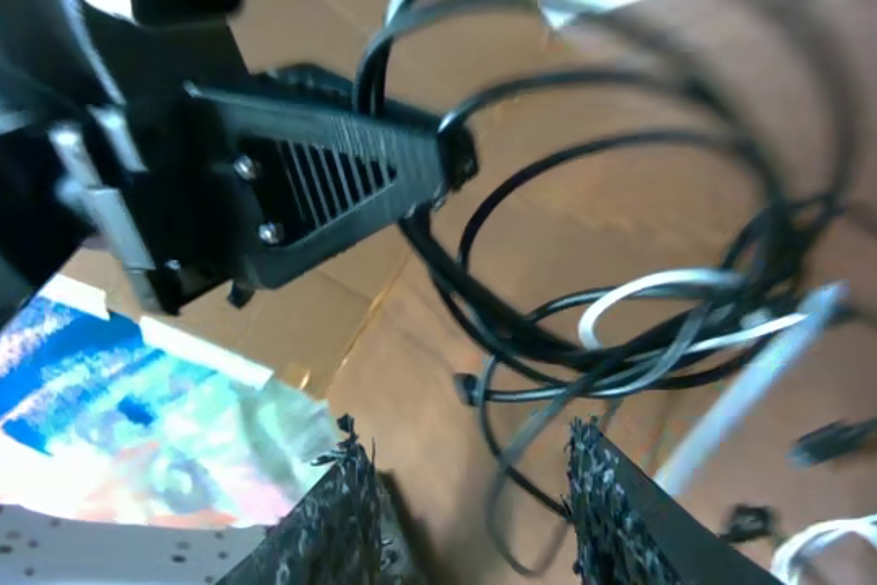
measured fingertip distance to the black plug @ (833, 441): 0.30 m.
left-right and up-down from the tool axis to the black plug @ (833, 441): 0.21 m to the right, then 0.13 m down.
